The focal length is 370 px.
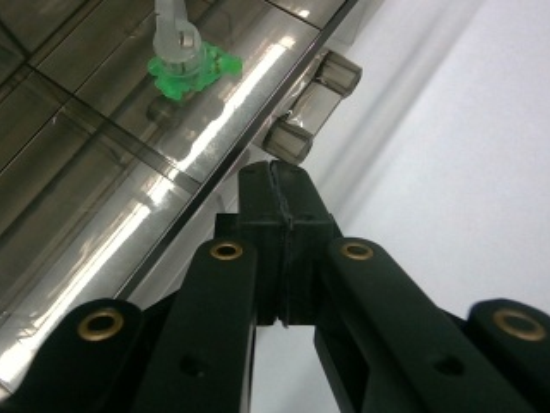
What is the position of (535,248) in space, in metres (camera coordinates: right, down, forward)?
(0.100, 0.016, 0.152)

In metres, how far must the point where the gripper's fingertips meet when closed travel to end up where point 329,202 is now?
0.046

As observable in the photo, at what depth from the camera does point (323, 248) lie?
8.3 cm

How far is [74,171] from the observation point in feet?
0.466

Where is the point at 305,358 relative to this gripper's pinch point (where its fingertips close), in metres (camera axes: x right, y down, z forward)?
(0.011, 0.053, 0.023)

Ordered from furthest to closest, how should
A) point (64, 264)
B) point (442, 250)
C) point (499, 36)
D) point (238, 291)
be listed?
point (499, 36) → point (442, 250) → point (64, 264) → point (238, 291)

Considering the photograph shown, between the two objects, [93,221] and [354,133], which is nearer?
[93,221]

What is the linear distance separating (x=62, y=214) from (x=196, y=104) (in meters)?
0.071

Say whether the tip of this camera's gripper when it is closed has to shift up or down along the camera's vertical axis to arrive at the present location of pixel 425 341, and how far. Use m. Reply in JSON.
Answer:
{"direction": "down", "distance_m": 0.017}

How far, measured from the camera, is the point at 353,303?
0.214 ft

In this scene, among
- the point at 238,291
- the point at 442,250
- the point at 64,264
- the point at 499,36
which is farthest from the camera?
the point at 499,36

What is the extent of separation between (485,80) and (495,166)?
0.134ft

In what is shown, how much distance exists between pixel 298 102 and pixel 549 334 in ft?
0.408

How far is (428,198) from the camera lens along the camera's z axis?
6.11 inches

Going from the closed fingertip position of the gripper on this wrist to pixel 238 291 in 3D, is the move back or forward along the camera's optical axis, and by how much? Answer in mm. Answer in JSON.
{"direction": "back", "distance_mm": 47}

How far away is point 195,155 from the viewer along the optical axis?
5.92 inches

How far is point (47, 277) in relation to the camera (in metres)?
0.121

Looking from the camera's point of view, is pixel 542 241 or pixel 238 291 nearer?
pixel 238 291

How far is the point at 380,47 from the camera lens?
17.5 centimetres

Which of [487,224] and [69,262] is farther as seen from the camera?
[487,224]

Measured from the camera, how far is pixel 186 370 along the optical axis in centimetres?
5.0

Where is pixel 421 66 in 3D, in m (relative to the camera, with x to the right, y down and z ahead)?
(0.065, -0.063, 0.173)

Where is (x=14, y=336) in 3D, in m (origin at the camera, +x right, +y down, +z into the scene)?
(-0.081, 0.040, 0.108)

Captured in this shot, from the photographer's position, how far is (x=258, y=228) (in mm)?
83

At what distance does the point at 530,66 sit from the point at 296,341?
0.158 m

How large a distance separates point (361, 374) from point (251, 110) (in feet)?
0.395

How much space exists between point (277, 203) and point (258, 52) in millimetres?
106
